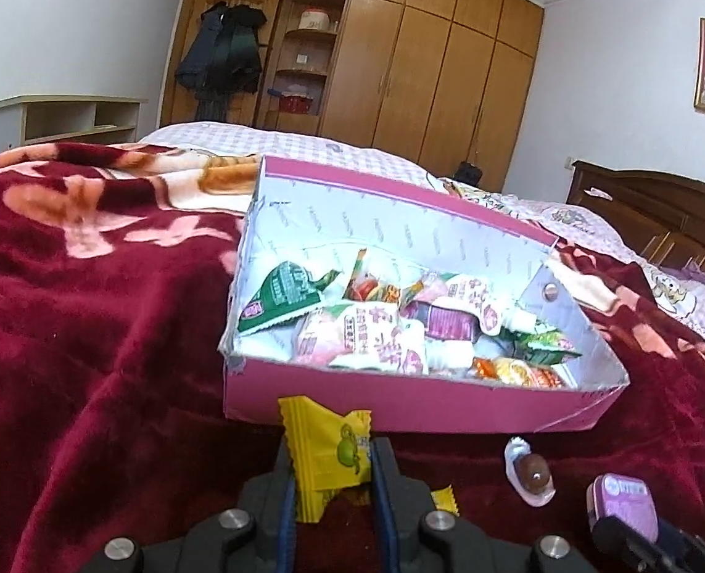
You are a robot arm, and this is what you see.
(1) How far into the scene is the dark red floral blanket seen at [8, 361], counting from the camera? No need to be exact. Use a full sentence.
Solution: Along the camera's viewing axis, the dark red floral blanket seen at [8, 361] is 0.13 metres out.
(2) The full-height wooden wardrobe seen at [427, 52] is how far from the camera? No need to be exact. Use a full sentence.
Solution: The distance from the camera to the full-height wooden wardrobe seen at [427, 52] is 2.56 metres.
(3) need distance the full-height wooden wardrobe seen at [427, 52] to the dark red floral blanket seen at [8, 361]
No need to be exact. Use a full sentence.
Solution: The distance from the full-height wooden wardrobe seen at [427, 52] to the dark red floral blanket seen at [8, 361] is 3.19 metres.
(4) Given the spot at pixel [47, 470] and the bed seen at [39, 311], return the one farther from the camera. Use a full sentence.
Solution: Checking the spot at pixel [47, 470] against the bed seen at [39, 311], the farther from the camera turns out to be the bed seen at [39, 311].
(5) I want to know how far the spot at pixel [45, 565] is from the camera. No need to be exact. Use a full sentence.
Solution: The picture puts the spot at pixel [45, 565] at a depth of 0.08 metres.
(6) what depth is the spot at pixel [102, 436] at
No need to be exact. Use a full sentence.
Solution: The camera sees the spot at pixel [102, 436] at a depth of 0.13 metres.
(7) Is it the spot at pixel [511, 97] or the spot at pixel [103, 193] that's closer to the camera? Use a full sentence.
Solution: Weighing the spot at pixel [511, 97] against the spot at pixel [103, 193] for camera distance, the nearer is the spot at pixel [103, 193].
